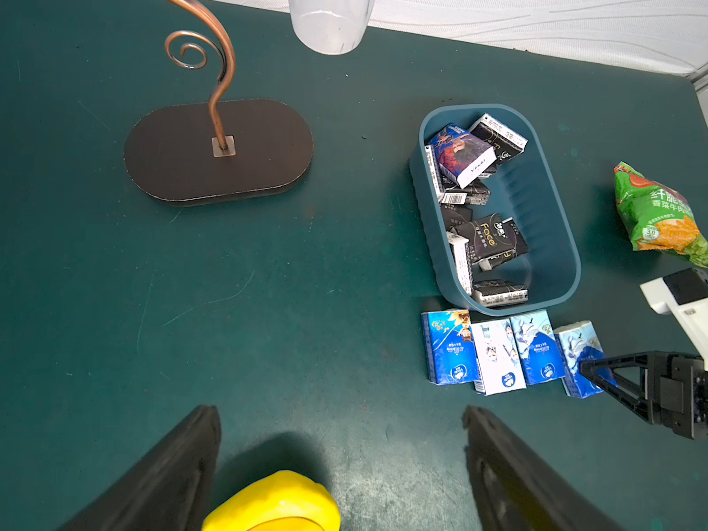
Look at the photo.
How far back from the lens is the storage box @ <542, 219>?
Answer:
Somewhere near 37.3 cm.
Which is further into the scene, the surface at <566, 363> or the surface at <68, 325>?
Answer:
My answer is the surface at <566, 363>.
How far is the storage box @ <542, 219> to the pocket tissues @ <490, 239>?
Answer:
That's roughly 7.9 cm.
